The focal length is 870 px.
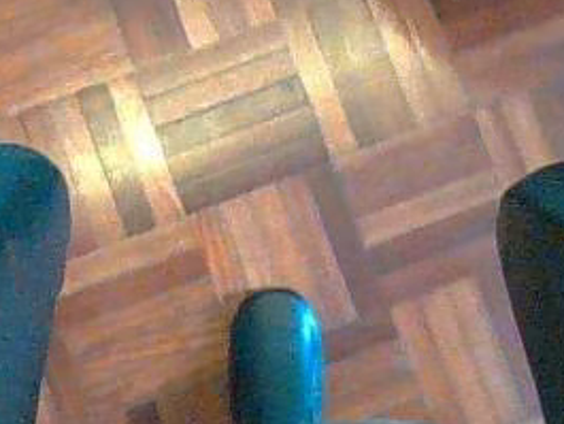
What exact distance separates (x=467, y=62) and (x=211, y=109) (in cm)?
21.1

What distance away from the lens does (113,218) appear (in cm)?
67.6

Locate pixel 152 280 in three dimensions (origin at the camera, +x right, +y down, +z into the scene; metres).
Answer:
(-0.104, 0.054, 0.678)

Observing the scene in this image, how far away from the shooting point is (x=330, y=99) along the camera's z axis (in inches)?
27.36

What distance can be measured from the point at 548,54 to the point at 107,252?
392 mm

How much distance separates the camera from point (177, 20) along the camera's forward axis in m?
0.683

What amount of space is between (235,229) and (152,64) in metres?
0.147

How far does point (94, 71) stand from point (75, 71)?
0.050ft

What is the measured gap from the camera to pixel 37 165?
0.096 meters

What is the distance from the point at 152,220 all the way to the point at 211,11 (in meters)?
0.175

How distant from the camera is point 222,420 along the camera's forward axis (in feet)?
2.245

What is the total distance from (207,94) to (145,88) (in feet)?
0.163

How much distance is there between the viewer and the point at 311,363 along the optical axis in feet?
2.196

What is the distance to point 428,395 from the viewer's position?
0.700 meters

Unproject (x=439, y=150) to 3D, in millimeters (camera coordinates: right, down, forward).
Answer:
(125, -50, 704)

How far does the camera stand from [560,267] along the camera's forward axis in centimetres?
9.0

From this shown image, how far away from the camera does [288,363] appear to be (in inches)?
25.98

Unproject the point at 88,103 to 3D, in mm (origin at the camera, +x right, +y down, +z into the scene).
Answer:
(-156, -86, 676)
